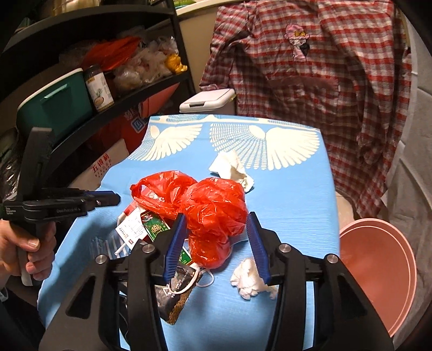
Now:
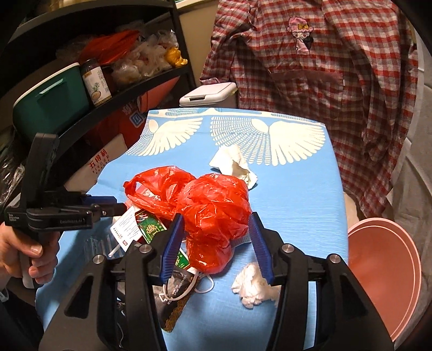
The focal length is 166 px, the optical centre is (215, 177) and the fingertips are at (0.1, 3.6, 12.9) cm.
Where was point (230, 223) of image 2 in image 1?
[228, 220]
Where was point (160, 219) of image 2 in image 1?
[164, 220]
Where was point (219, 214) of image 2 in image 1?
[218, 212]
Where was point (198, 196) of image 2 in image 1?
[200, 197]
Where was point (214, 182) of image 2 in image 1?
[214, 185]
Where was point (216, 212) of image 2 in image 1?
[216, 210]
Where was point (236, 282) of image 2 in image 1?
[235, 275]
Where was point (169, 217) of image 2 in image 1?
[173, 217]
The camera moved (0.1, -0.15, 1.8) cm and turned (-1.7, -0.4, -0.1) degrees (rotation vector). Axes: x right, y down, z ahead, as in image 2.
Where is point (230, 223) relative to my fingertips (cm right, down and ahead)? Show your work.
Same point in image 1: (228, 220)
Lens distortion: small
Without the rotation = (228, 220) rotated by (1.7, 0.4, 0.1) degrees = (229, 215)
Disparity in y = 215 - 223 = -8 px, too small to triangulate
Estimated depth ≈ 12.6 cm
Right of the camera = (x - centre x) * depth / focal length = (230 - 215) * 12.6 / 166 = 1.1 cm
Down from the camera = (y - centre y) * depth / focal length = (223 - 177) * 12.6 / 166 = 3.5 cm
From the fingertips = (right, down, depth) - fingertips = (1.1, 3.5, 12.6) - (0.1, 3.6, 12.9) = (1.0, -0.1, -0.3) cm
Between the fingers? yes
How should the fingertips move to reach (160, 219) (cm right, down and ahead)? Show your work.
Same point in image 1: (164, 220)
Lens distortion: small
Without the rotation = (164, 220) rotated by (1.7, 0.4, 0.1) degrees = (166, 215)
Disparity in x = 166 - 160 = 6 px, too small to triangulate
Estimated depth ≈ 17.8 cm
Right of the camera ≈ -6.4 cm
Down from the camera ≈ 4.9 cm
From the fingertips = (right, down, depth) - fingertips = (-6.4, 4.9, 17.8) - (0.1, 3.6, 12.9) = (-6.5, 1.3, 4.9) cm
Between the fingers? no
